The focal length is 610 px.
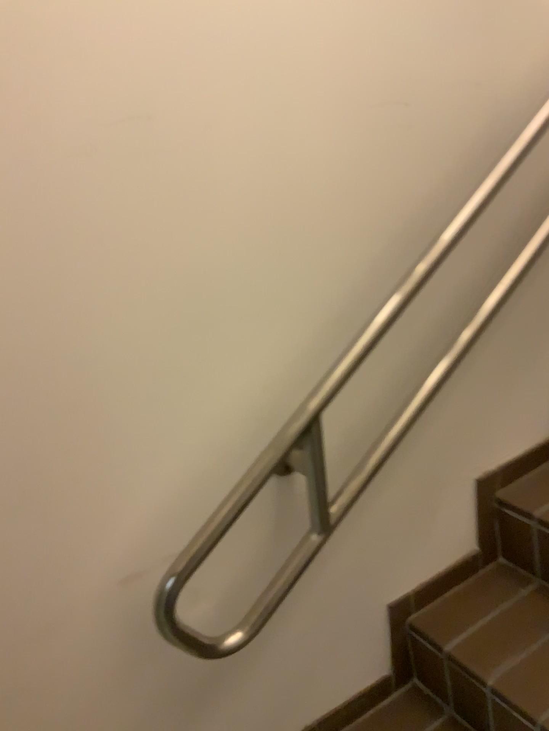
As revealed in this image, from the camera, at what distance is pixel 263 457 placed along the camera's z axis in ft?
2.98

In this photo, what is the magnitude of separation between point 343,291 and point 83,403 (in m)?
0.46

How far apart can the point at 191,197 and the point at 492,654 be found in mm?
1005

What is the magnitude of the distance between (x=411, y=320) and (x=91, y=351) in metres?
0.59

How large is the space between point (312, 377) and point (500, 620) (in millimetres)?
673

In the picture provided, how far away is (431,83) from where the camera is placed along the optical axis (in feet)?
3.39

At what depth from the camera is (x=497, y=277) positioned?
49.9 inches

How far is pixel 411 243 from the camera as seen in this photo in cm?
109

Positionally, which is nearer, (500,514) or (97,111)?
(97,111)

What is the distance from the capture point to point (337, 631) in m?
1.21

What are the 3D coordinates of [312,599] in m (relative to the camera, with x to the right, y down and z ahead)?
(0.07, 0.45, 1.14)

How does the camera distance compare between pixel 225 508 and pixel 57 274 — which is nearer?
pixel 57 274

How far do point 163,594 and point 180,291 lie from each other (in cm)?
47

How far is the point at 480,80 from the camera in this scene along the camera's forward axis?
3.61ft

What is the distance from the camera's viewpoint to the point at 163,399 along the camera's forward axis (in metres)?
0.89

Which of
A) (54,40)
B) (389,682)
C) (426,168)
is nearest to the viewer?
(54,40)

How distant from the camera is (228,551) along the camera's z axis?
101 centimetres

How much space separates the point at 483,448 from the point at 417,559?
0.92 ft

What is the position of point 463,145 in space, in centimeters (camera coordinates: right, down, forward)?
(34, -38, 111)

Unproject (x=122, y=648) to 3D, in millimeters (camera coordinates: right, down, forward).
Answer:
(-230, 446, 942)

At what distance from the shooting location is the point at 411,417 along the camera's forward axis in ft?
3.48

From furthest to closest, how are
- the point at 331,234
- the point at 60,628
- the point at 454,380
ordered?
the point at 454,380 → the point at 331,234 → the point at 60,628

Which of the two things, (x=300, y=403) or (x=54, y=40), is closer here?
(x=54, y=40)
